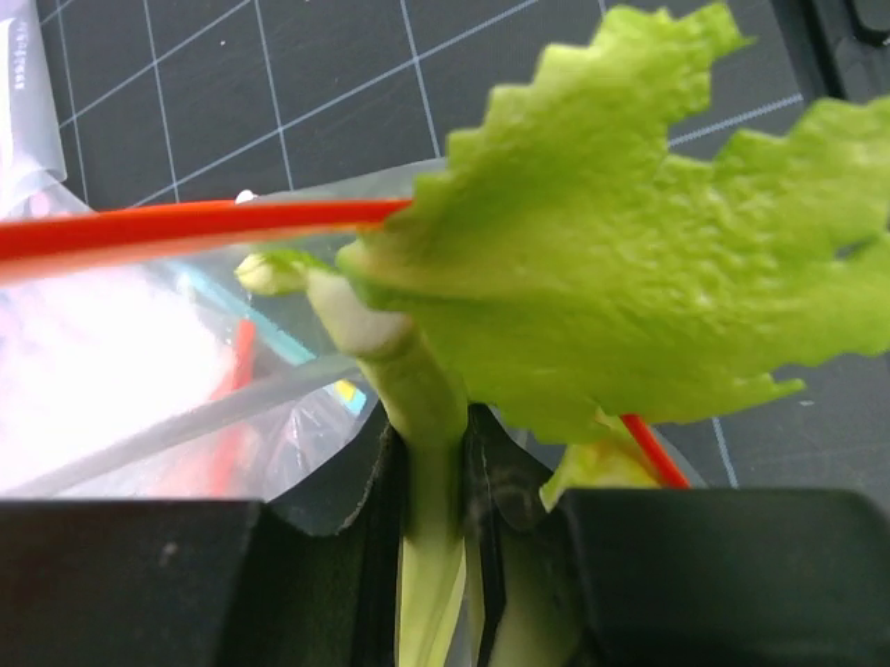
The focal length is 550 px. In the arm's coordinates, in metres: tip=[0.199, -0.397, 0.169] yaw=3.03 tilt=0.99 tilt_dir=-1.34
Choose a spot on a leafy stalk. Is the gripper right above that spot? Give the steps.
Leafy stalk: at (434, 445)
Where the gripper would land: (569, 378)
Offset right in the picture ≈ 0.016 m, after correcting for the viewing angle (in raw pixels, the point is left of the landing spot)
Offset up in the picture ≈ -0.005 m
Picture right, in the arm's axes = (cos(yaw), sin(yaw)) = (cos(3.03), sin(3.03)) = (-0.994, 0.111)
Picture up, in the arm's axes = (-sin(yaw), cos(yaw)) = (-0.111, -0.994)
Move = offset right × picture right + offset up × picture up = 0.016 × (-0.994, 0.111) + (-0.005) × (-0.111, -0.994) = (-0.015, 0.007) m
Target = tip + move = (0.199, -0.397) + (-0.015, 0.007) = (0.184, -0.390) m
Length of the move = √((-0.015)² + 0.007²) = 0.017 m
Lined up (within 0.02 m)? 0.017 < 0.02, so yes
